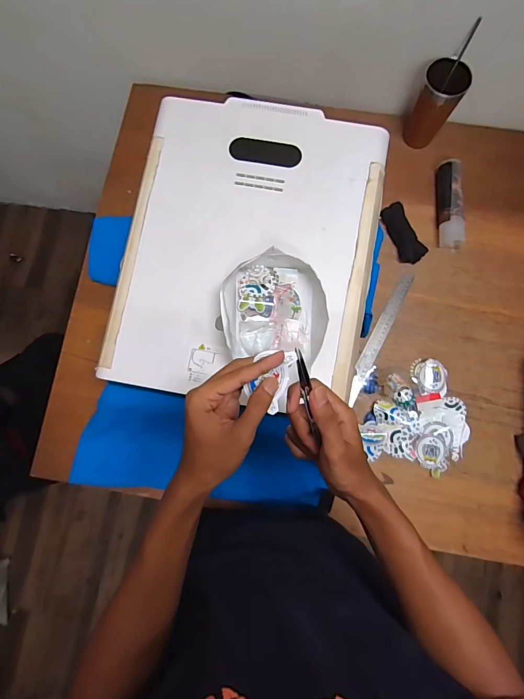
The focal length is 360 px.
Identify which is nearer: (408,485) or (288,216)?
(288,216)

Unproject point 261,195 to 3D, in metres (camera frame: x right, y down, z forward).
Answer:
(0.000, -0.256, 0.594)

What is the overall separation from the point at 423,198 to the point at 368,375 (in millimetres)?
414

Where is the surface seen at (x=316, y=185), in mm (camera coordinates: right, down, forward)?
(89, -269, 587)

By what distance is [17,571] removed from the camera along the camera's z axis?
1375 millimetres

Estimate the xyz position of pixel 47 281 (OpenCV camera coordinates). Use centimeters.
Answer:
(-98.3, -31.3, 163.4)

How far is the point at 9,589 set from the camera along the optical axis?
1.36 metres

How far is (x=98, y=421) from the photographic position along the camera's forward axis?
0.67 m

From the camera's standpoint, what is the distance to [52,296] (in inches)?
64.48

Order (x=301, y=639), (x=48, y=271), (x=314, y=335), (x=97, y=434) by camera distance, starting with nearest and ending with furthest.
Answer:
(x=301, y=639) < (x=314, y=335) < (x=97, y=434) < (x=48, y=271)

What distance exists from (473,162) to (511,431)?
577mm

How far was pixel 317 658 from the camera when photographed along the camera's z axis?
290mm

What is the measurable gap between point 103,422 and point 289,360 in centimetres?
47.5

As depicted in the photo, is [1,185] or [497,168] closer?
[497,168]

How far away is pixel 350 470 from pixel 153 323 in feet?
1.24

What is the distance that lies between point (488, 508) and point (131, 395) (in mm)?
709

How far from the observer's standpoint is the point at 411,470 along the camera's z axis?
2.245ft

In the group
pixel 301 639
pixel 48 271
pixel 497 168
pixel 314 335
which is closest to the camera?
pixel 301 639

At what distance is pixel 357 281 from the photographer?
1.881 feet

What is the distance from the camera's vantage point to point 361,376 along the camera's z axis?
71.0cm

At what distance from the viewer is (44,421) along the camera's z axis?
706 millimetres

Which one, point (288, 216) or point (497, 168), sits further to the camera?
point (497, 168)

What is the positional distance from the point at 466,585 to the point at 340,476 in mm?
1452
